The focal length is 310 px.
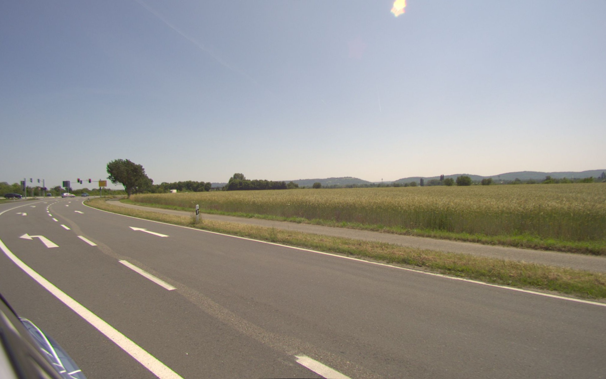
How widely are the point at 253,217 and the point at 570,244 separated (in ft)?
51.2

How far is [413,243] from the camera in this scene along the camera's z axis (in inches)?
392

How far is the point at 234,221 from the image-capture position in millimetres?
18929

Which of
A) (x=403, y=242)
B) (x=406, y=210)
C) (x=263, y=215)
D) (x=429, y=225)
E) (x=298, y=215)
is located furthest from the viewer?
(x=263, y=215)

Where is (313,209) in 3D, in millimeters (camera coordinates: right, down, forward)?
(928, 1280, 19350)

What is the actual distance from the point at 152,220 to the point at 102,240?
9.17 meters

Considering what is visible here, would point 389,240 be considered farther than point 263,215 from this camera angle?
No

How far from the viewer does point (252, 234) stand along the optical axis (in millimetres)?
11645

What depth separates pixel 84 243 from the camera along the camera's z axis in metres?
9.96

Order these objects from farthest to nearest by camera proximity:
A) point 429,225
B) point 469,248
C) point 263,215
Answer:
point 263,215 → point 429,225 → point 469,248

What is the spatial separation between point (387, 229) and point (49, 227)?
15889 millimetres

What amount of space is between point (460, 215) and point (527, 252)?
13.4ft

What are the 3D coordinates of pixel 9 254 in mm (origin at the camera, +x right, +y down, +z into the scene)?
(-7475, 1646, 8145)

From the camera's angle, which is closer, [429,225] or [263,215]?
[429,225]

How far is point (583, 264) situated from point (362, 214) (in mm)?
9563

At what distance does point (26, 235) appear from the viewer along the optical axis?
1217 cm

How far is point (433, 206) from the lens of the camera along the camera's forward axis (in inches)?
523

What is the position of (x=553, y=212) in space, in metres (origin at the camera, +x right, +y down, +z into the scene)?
(8.57, 0.79, 10.58)

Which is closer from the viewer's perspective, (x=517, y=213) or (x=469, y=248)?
(x=469, y=248)

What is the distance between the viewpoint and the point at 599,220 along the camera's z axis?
9676 millimetres

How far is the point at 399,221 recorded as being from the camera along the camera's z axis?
47.3ft

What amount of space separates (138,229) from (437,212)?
13.4 metres

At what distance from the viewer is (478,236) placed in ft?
34.9
